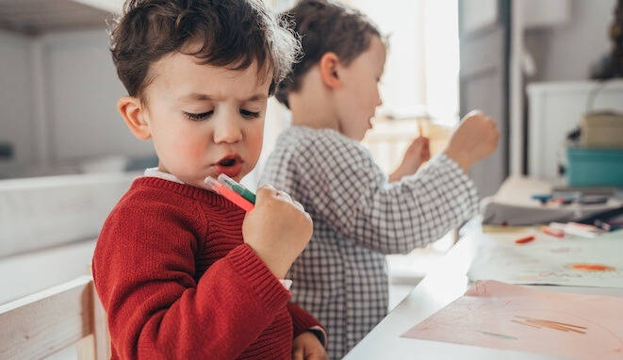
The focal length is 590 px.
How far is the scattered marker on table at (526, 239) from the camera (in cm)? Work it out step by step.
Opposite edges: (514, 243), (534, 236)
Physical size ≈ 3.4 cm
Size in the image = sqrt((534 - 514)^2 + (243 - 236)^2) = 21 px
Depth = focal length * physical size / size in the image = 590 * 3.4 / 21 = 95.5 cm
